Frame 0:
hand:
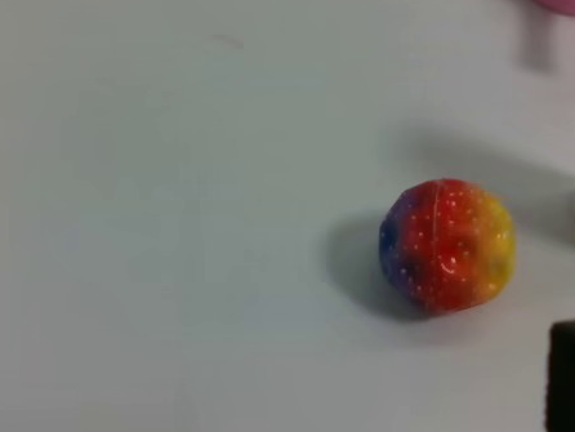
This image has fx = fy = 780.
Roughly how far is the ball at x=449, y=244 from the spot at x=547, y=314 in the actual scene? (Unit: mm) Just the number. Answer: 88
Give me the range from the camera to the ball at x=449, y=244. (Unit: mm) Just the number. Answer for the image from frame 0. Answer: 375
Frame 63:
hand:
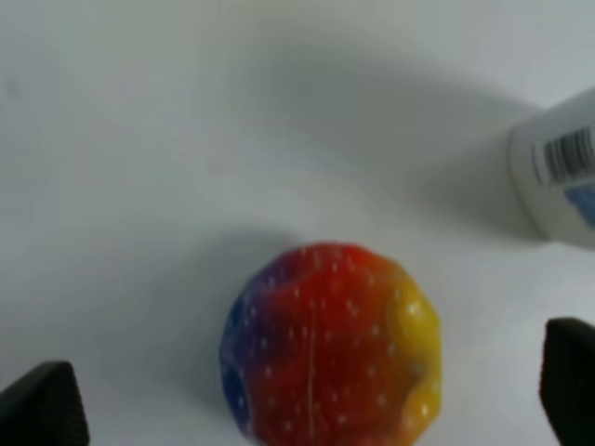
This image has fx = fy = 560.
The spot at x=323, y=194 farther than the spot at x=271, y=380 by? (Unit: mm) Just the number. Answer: 63
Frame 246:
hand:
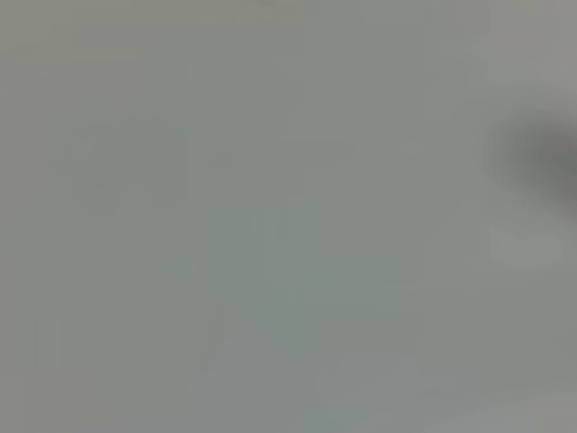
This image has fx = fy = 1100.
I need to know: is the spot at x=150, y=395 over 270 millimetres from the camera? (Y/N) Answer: Y
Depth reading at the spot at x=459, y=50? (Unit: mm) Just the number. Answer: 521
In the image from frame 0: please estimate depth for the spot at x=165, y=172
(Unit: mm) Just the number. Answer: 465
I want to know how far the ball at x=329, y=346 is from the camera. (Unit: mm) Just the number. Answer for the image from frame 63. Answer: 136
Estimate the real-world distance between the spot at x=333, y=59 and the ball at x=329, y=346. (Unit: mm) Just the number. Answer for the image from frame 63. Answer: 113
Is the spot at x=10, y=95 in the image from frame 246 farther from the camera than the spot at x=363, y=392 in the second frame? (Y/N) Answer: Y
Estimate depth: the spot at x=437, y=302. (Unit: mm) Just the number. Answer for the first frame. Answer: 387
